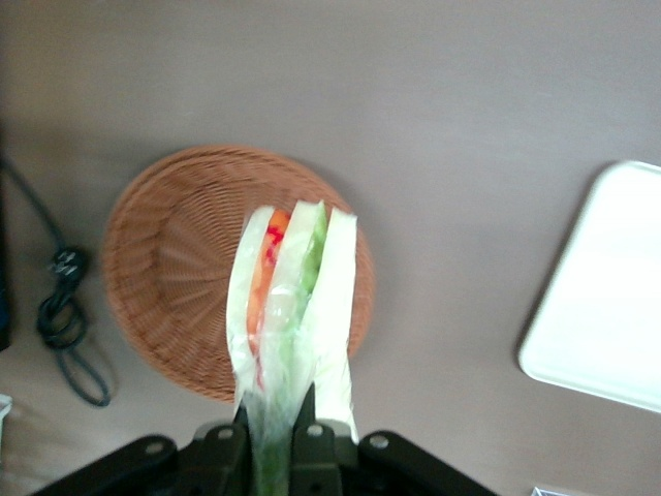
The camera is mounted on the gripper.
How far off is the surface at column 328, row 93 from whoever took this picture? Round it. Reply in plain English.
=> The surface at column 328, row 93 sits about 42 centimeters away.
Between the empty basket at column 177, row 269 and the sandwich at column 294, row 311, how far is it? Round it. Reply in plain English.
=> I'd say 37 centimeters.
Along the viewing direction, how far away is the empty basket at column 177, row 269? Round it. Reply in plain English.
=> Somewhere near 47 centimeters.
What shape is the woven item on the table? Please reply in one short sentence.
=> It is round.
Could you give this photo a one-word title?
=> Sandwich
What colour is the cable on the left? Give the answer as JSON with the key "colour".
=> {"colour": "black"}
From where this photo was taken, how far away is the sandwich at column 294, row 311? Round it. Reply in plain English.
=> About 15 centimeters.
